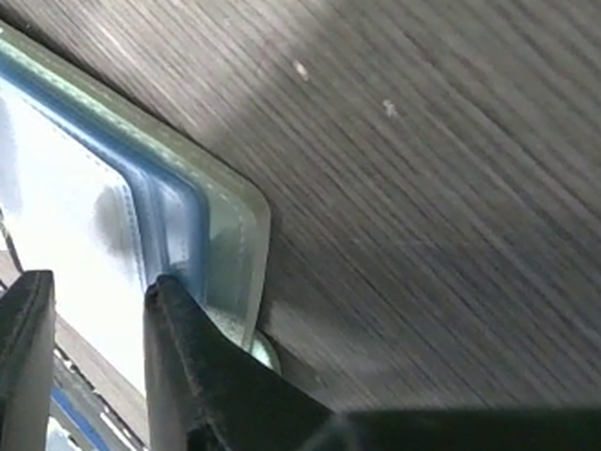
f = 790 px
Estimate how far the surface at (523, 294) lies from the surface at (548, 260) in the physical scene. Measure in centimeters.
0.7 cm.
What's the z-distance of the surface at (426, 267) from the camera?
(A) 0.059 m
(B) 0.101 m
(B) 0.101 m
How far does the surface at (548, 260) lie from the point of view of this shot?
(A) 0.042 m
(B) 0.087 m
(B) 0.087 m
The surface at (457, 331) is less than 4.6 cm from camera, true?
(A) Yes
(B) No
(B) No
